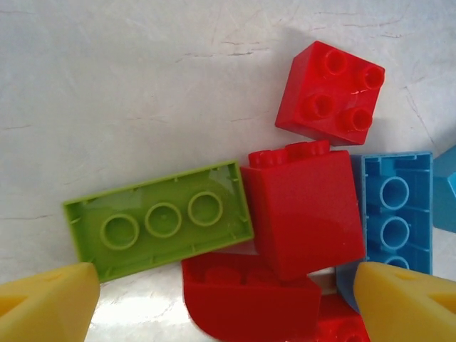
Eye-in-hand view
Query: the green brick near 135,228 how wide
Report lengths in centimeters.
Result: 3.1 cm
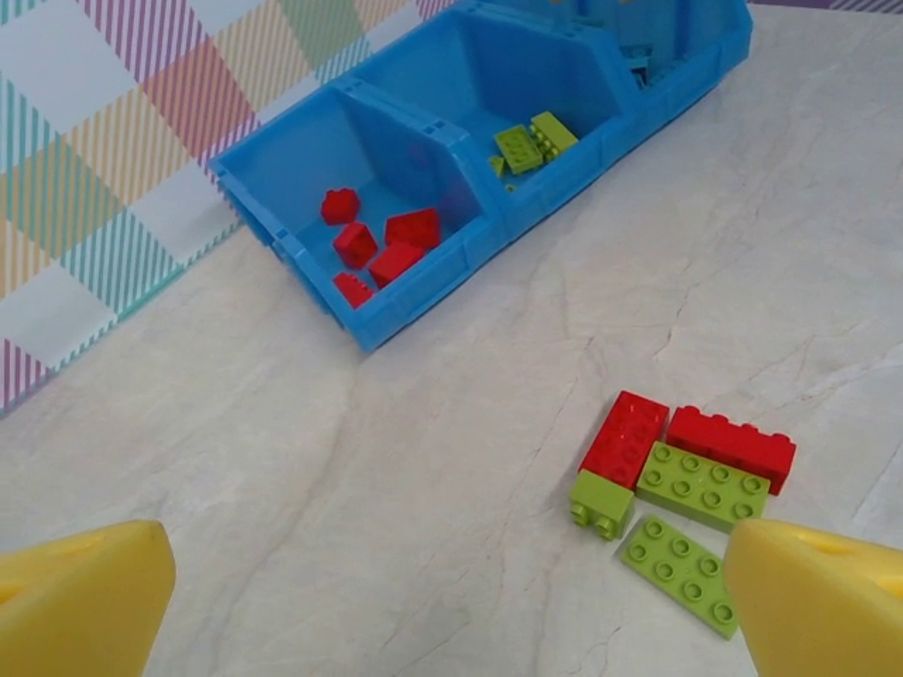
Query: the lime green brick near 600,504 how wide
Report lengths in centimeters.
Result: 3.4 cm
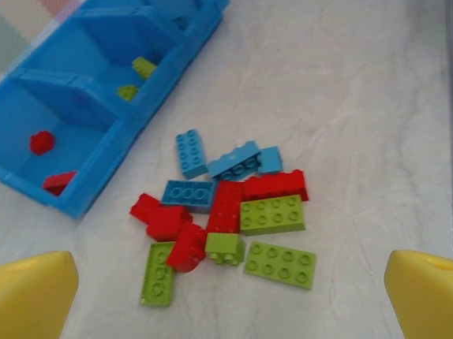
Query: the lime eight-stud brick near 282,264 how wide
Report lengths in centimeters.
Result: 3.1 cm
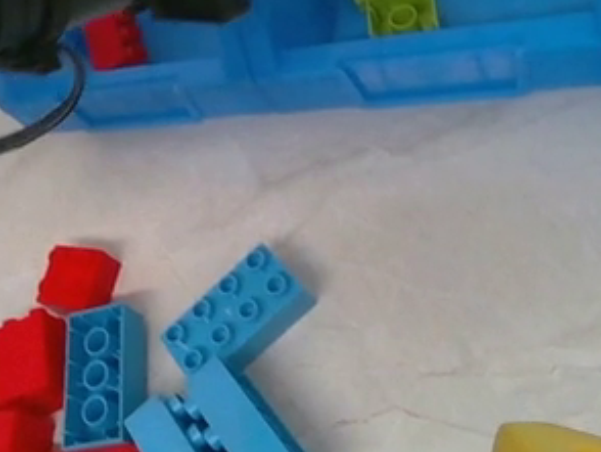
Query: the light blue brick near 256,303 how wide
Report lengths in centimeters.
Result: 3.4 cm
